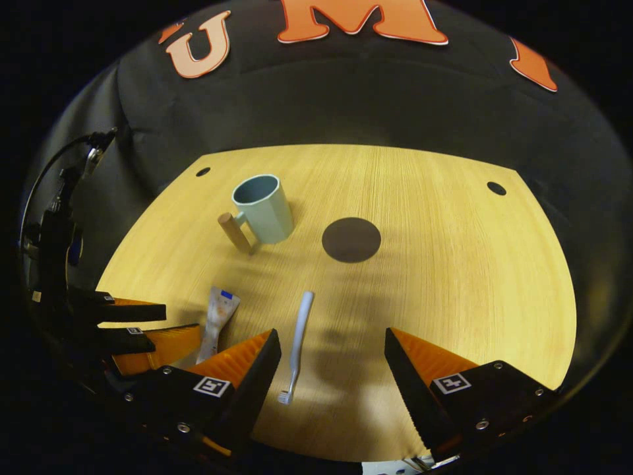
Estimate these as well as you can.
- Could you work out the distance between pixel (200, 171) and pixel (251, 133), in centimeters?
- That's roughly 21.2 centimeters.
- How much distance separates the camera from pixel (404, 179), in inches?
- About 15.8 inches from the camera.
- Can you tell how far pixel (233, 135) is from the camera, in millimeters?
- Maybe 595 millimeters.
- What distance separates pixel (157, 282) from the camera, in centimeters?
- Maybe 30.4 centimeters.
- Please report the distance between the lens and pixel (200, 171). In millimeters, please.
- About 581 millimeters.
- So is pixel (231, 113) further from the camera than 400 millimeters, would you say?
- Yes
